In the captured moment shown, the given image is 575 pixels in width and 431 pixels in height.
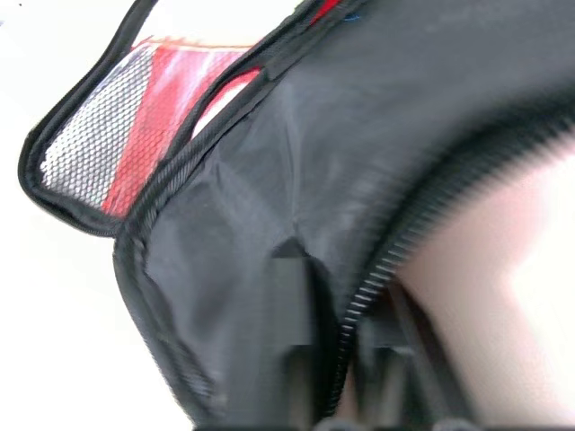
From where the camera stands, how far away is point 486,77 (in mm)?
125

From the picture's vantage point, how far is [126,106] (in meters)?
0.185

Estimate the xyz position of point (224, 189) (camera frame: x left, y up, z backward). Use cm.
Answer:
(2.3, 1.0, -14.2)

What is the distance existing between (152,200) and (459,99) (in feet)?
0.429

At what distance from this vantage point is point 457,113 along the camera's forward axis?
0.382 ft

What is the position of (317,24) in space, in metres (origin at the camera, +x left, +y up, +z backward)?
(-0.017, 0.093, -0.171)

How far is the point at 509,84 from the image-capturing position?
11.7 cm

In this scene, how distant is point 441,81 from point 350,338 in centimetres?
11.0

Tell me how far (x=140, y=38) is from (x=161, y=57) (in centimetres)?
2.2

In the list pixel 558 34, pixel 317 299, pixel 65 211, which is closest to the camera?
pixel 317 299

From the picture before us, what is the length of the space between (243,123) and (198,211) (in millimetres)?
45

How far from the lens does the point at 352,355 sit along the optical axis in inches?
2.66

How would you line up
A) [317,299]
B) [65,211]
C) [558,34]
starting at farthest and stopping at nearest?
[65,211] > [558,34] > [317,299]

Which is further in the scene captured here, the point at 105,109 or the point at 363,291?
the point at 105,109

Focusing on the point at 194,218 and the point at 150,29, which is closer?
the point at 194,218

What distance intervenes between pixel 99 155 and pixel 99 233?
0.140 feet

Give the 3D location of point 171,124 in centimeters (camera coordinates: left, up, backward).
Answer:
(5.6, 4.5, -17.7)

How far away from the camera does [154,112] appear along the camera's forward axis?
0.597 ft

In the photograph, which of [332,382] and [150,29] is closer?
[332,382]

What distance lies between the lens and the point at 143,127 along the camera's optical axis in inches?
7.10

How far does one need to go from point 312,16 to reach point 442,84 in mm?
77

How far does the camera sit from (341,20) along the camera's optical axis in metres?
0.169

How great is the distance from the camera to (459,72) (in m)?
0.133
